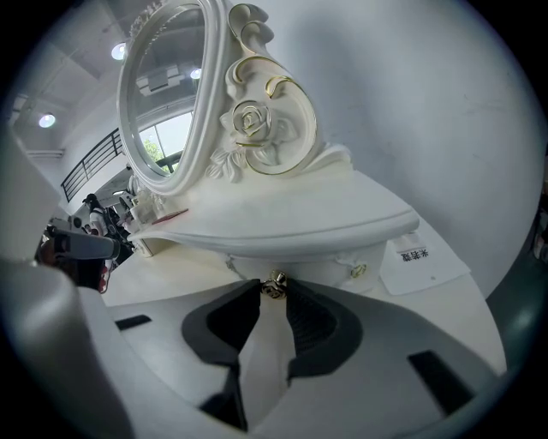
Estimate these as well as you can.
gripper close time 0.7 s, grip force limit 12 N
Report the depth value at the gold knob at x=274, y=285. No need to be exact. Roughly 10 cm.
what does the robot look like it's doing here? It looks like it's opening or closing a drawer on the white dressing table.
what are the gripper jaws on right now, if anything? The jaws are at a small gold knob on the front of the white vanity.
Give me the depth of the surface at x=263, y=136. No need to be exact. Roughly 15 cm.
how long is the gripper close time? The gripper close time is 0.7 s.
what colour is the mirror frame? The mirror frame is white.
